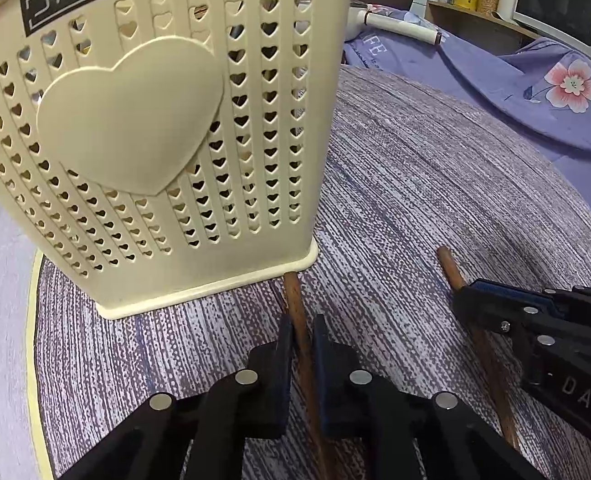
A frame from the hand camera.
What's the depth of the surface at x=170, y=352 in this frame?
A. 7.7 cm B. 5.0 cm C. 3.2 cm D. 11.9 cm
D
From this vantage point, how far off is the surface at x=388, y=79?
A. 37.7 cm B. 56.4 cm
A
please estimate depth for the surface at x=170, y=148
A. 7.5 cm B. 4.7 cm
A
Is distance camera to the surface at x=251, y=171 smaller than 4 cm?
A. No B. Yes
A
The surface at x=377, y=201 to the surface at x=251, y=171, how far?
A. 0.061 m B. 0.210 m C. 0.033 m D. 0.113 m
D
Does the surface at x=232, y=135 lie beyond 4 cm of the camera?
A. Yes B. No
A
